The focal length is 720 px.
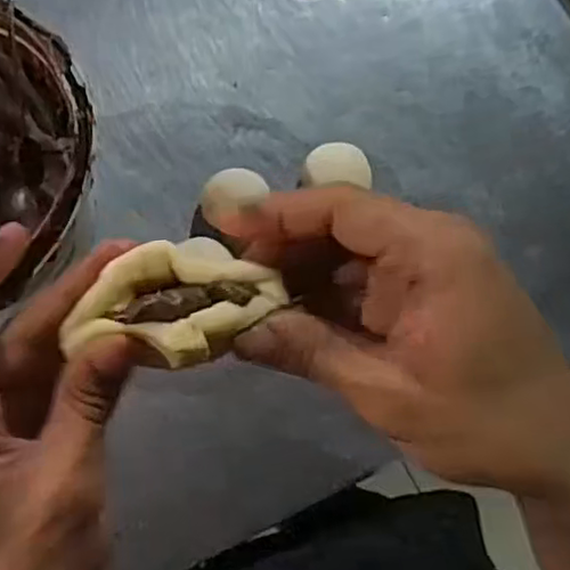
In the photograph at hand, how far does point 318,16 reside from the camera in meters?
0.653

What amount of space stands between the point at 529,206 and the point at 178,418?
0.337 m

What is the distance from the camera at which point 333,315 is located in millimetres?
290

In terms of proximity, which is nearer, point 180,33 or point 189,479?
point 189,479

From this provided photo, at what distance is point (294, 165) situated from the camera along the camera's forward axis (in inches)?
24.34

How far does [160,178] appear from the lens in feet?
1.967

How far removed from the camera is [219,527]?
1.800ft

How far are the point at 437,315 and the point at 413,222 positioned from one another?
0.030 meters

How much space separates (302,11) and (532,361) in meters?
0.490

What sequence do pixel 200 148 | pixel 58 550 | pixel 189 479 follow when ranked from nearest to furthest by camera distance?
1. pixel 58 550
2. pixel 189 479
3. pixel 200 148

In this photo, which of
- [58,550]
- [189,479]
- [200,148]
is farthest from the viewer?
[200,148]

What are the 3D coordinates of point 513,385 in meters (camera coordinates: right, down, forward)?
(0.074, 0.032, 0.248)

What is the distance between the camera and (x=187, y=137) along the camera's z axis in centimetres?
61.4

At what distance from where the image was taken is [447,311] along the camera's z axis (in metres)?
0.237

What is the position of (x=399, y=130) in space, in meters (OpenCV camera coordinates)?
(0.097, -0.134, 0.628)

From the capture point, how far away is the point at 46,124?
0.486 m

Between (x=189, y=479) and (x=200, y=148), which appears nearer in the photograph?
(x=189, y=479)

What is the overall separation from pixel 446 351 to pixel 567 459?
0.178ft

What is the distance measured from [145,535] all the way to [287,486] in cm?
11.2

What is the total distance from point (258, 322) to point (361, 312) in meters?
0.051

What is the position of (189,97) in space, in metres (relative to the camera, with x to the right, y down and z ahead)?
(-0.084, -0.166, 0.622)

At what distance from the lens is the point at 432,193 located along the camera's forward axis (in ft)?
2.031
